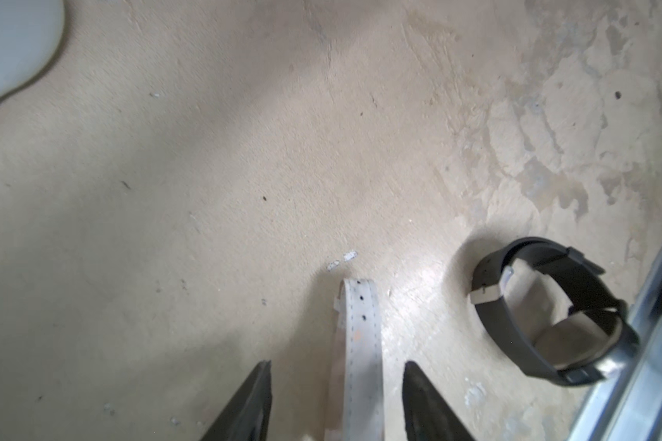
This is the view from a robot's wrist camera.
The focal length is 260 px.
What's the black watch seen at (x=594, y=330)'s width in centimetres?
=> 5.4
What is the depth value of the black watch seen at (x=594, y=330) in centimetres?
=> 11.3
